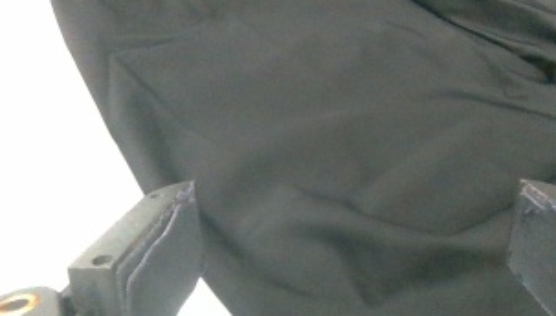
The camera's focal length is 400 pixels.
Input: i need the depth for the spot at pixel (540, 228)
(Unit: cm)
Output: That's 7.8 cm.
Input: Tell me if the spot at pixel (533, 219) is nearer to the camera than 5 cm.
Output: no
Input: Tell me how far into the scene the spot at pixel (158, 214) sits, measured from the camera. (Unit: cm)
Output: Roughly 8.3 cm from the viewpoint.
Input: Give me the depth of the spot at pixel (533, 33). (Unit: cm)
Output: About 25.2 cm.
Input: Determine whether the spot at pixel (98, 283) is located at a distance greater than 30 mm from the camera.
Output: yes
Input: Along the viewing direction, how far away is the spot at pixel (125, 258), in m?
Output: Somewhere near 0.069 m.
